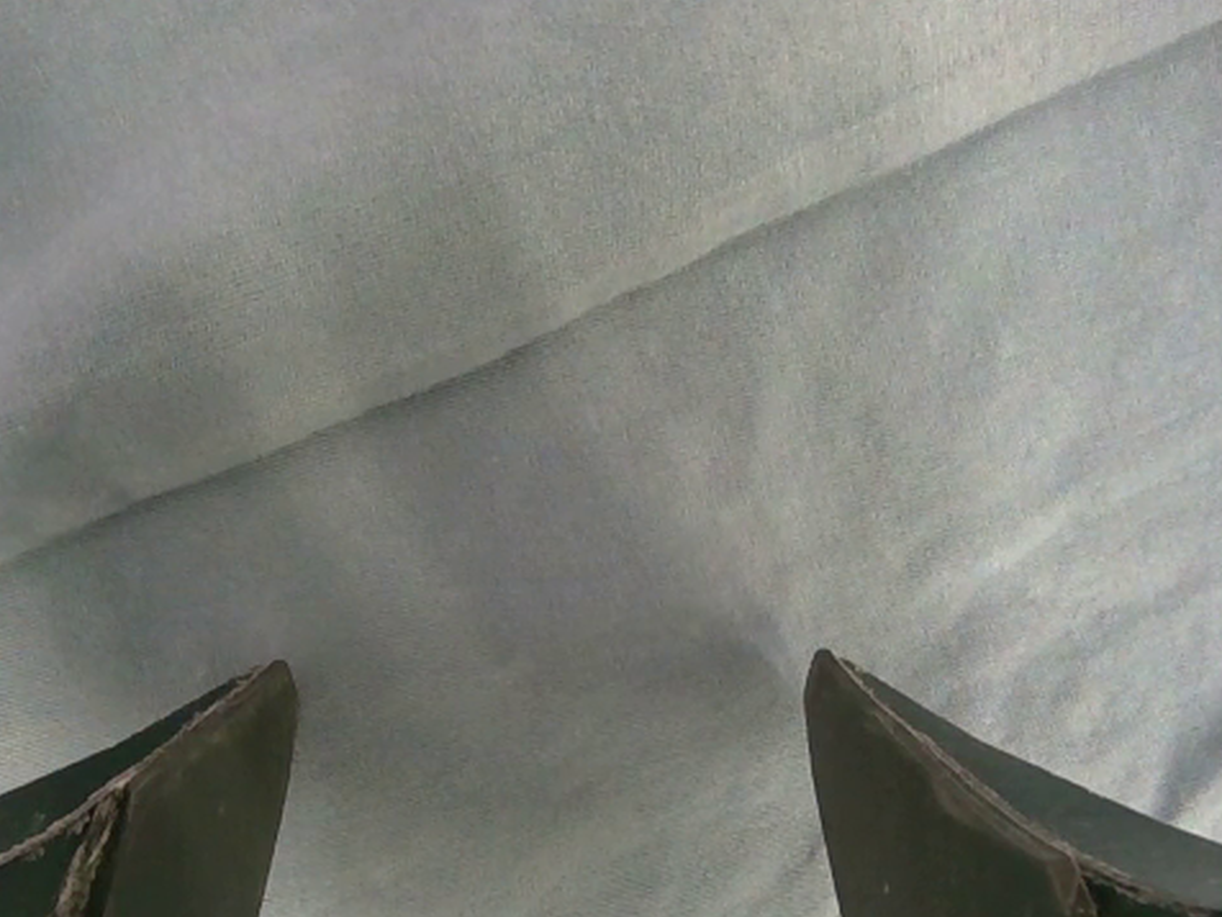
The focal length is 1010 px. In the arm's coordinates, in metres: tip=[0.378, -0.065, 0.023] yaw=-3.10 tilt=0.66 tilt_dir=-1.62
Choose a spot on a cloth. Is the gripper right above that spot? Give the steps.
Cloth: pixel (920, 273)
Where the gripper would land: (540, 660)
Error right in the image ~ 0.058 m
Error up in the image ~ 0.060 m
Image right, in the arm's axes = (cos(yaw), sin(yaw)) = (cos(-3.10), sin(-3.10)) = (-0.999, -0.042)
Image up, in the arm's axes = (-sin(yaw), cos(yaw)) = (0.042, -0.999)
Move = error right * image right + error up * image up = 0.058 * (-0.999, -0.042) + 0.060 * (0.042, -0.999) = (-0.055, -0.062) m
Goal = tip + move = (0.378, -0.065) + (-0.055, -0.062) = (0.323, -0.127) m
Length of the move = sqrt((-0.055)**2 + (-0.062)**2) = 0.083 m
Lined up (within 0.02 m)? 0.083 >= 0.02, so no
